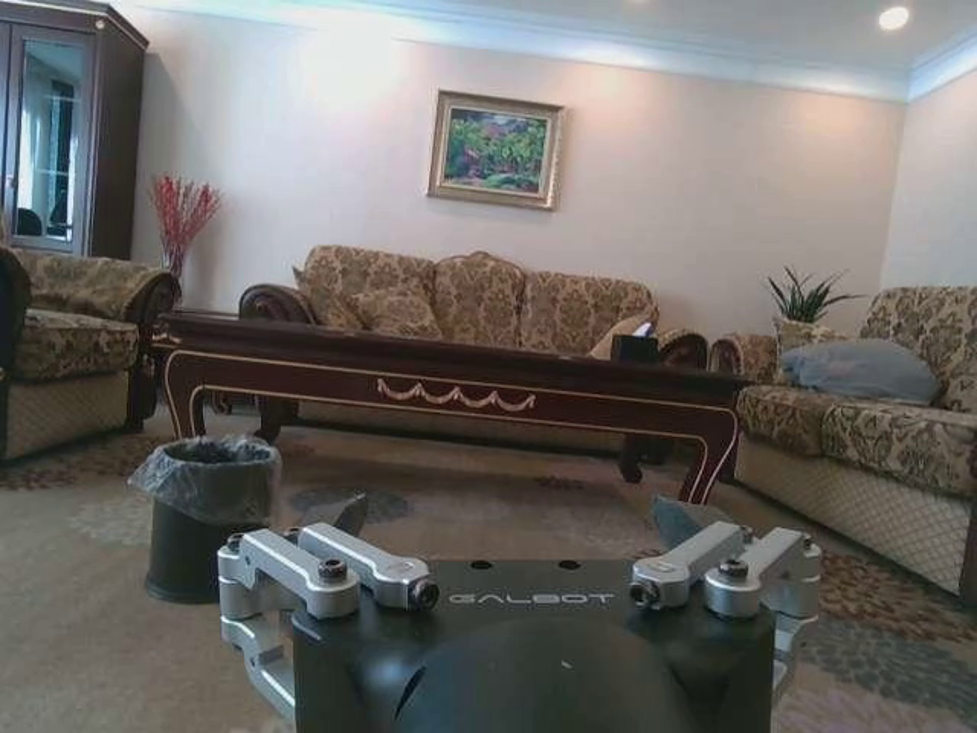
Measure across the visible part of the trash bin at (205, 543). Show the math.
Actual span ≈ 34.1 cm
Endpoints: (205, 437), (205, 602)
Span in the image = 602 - 437 = 165 px
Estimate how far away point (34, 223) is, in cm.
332.4
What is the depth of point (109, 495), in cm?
161.6
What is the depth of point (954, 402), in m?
2.115
